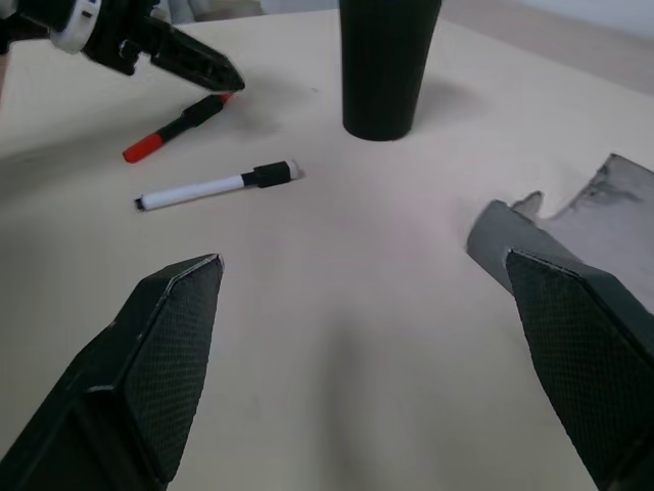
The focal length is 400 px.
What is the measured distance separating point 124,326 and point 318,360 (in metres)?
0.123

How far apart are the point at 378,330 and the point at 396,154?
0.526ft

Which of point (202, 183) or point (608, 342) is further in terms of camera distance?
point (202, 183)

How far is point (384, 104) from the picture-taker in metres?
0.288

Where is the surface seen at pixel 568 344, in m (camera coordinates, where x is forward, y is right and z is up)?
(0.075, 0.047, -0.019)

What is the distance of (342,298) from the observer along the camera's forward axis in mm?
202

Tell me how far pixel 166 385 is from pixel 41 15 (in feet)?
0.830

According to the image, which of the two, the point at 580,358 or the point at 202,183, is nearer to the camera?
the point at 580,358

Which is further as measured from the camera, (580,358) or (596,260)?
(596,260)

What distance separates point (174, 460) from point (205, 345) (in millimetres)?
25

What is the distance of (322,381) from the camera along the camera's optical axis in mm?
170

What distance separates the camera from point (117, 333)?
63 millimetres

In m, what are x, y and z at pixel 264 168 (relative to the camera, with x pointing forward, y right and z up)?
(0.269, -0.038, 0.051)

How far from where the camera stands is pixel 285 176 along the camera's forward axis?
272 millimetres

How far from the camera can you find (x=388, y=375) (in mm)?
171

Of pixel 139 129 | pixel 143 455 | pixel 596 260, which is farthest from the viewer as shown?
pixel 139 129

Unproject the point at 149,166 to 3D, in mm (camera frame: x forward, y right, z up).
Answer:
(293, -126, 57)

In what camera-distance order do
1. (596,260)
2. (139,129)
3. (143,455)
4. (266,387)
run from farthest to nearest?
(139,129), (596,260), (266,387), (143,455)

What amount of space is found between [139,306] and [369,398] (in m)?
0.121

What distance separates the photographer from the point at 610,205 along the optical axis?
25.1cm

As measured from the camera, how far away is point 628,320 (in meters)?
0.063

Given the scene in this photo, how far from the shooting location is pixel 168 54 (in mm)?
265

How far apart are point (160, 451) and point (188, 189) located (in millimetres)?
217
